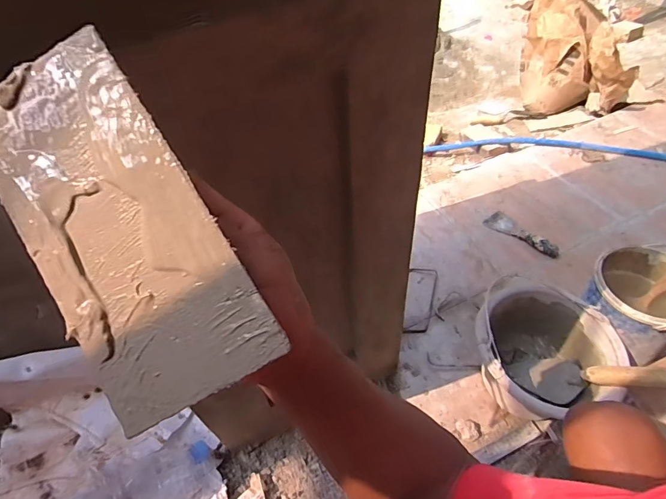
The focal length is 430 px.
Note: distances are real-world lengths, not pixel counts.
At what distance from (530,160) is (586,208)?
9.07 inches

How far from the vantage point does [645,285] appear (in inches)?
33.13

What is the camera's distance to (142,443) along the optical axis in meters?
0.71

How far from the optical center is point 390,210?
1.698 ft

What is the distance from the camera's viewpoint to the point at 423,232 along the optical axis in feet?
3.61

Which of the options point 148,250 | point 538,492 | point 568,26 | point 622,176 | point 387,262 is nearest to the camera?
point 148,250

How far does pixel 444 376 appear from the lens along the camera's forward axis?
842 mm

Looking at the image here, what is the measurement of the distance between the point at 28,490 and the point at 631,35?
2.44 metres

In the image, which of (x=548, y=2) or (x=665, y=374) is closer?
(x=665, y=374)

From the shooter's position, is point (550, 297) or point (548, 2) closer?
point (550, 297)

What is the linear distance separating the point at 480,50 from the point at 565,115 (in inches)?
28.49

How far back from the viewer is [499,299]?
81.3 centimetres

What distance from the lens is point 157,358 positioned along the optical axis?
19.0 cm

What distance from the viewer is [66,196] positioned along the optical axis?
189mm

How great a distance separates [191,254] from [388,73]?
0.28 meters

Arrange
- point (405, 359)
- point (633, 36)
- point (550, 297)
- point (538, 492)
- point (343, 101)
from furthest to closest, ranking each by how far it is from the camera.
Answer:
point (633, 36) → point (405, 359) → point (550, 297) → point (343, 101) → point (538, 492)

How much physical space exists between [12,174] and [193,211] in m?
0.08

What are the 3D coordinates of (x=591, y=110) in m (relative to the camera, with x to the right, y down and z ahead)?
(0.844, -0.453, 1.364)

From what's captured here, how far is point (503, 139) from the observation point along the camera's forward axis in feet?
4.34

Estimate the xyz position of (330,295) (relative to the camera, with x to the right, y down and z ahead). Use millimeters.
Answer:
(-3, 65, 600)

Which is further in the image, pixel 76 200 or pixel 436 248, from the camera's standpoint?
pixel 436 248

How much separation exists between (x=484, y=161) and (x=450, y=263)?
1.476 feet

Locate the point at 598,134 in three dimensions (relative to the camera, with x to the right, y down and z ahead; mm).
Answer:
(818, -352, 1282)
